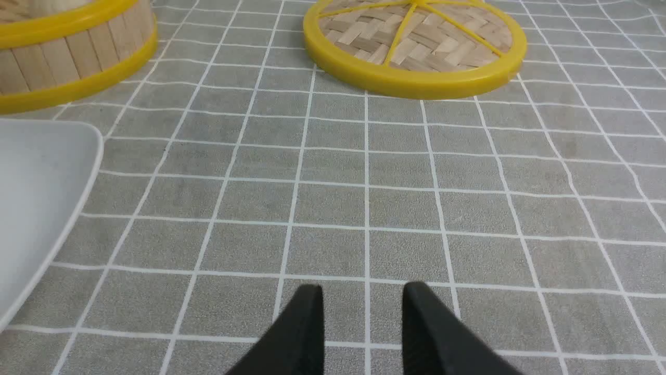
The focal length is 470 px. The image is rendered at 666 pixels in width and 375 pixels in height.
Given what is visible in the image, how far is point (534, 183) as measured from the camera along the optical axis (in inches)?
12.98

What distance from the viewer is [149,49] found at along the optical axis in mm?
434

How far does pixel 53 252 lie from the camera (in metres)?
0.246

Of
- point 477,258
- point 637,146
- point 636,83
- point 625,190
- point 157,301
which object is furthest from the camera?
point 636,83

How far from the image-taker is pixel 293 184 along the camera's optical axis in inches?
12.61

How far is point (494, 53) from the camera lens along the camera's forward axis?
1.419 ft

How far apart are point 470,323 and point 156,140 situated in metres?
0.252

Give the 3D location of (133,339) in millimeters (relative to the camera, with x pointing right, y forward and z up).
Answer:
(-103, 234, -71)

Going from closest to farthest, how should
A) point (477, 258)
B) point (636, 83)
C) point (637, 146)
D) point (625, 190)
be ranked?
1. point (477, 258)
2. point (625, 190)
3. point (637, 146)
4. point (636, 83)

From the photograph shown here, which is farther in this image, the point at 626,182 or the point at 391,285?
the point at 626,182

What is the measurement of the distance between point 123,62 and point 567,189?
0.366 m

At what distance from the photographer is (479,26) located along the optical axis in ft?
1.495

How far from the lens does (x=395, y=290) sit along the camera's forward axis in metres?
0.260

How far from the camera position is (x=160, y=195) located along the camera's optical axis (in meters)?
0.308

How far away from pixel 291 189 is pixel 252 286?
0.080 meters

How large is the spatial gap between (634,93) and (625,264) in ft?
0.707

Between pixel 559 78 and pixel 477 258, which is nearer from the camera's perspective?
pixel 477 258

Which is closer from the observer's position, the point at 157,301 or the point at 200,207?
the point at 157,301

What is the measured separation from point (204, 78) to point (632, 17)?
48.4cm

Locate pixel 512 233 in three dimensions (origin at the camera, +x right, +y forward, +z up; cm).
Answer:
(10.5, 29.4, -2.3)

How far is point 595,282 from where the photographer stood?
0.269 meters

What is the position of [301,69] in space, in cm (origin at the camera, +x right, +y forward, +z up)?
(-3.9, 43.5, 11.7)

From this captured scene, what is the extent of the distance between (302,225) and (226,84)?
183mm
